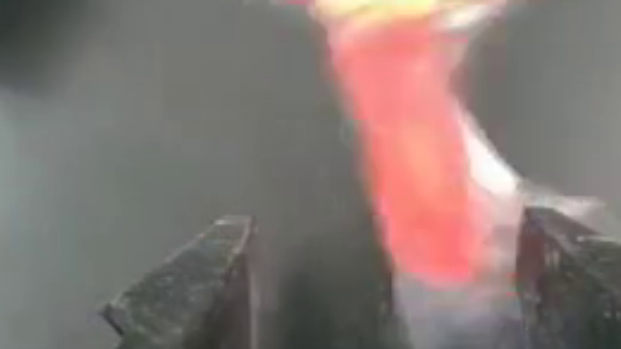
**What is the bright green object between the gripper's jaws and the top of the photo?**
It's not green; it's a red, shiny-looking object.

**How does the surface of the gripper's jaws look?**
Dark, rough and speckled.

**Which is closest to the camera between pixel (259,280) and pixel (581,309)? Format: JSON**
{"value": "pixel (581,309)"}

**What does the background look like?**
A plain, blurry grey surface.

